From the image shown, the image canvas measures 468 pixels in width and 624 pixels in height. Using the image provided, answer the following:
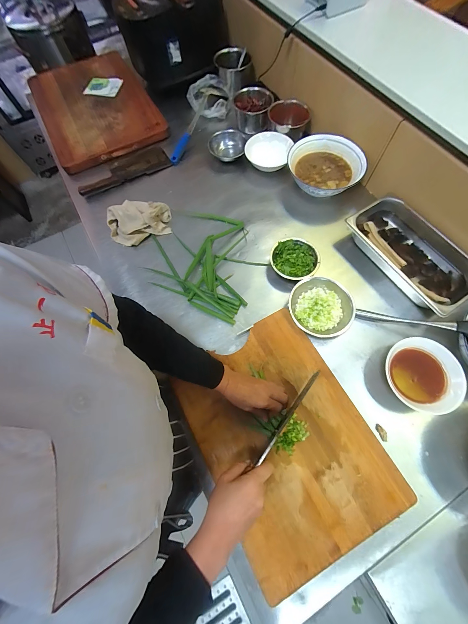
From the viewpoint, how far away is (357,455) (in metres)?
0.489

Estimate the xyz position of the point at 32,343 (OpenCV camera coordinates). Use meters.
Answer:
(-0.150, 0.024, 0.183)

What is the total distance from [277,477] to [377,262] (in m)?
0.559

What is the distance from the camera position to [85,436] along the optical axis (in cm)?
18.6

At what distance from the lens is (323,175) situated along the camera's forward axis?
2.383 ft

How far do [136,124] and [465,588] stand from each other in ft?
4.806

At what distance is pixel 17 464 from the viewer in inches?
5.43

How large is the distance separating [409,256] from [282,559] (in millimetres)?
721

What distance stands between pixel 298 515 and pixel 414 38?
165.1 centimetres

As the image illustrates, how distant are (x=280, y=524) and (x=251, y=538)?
5.8cm

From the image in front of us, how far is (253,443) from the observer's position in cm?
50.2

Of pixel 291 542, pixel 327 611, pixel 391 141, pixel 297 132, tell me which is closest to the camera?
pixel 291 542

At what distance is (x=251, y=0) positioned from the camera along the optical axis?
112.3 centimetres

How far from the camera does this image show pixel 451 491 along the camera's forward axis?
1.654 ft

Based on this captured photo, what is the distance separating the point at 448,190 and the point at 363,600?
5.165ft

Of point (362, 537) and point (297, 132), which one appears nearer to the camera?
point (362, 537)

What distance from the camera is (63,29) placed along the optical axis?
1.503 meters

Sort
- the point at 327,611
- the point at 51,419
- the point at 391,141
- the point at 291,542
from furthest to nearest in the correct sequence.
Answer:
the point at 327,611
the point at 391,141
the point at 291,542
the point at 51,419

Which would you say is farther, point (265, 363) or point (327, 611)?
point (327, 611)

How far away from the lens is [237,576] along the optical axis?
105.2 cm

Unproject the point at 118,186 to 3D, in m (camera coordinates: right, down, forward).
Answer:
(-0.378, -0.409, 0.802)

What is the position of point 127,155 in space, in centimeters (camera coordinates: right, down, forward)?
(-37.6, -55.4, 86.9)

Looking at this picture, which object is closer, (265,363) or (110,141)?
(265,363)
